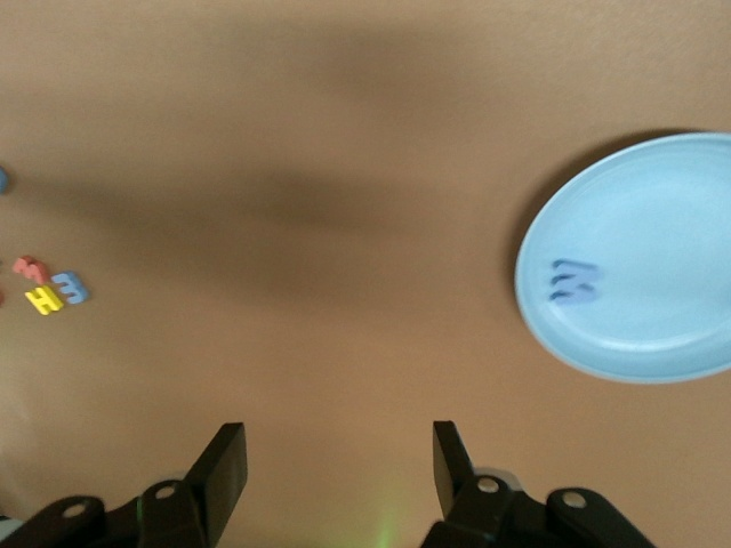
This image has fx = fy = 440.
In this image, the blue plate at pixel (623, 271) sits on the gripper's right.
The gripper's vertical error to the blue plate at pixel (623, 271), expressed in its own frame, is 1.7 inches up.
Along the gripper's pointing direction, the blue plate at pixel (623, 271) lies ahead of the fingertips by 7.0 inches.
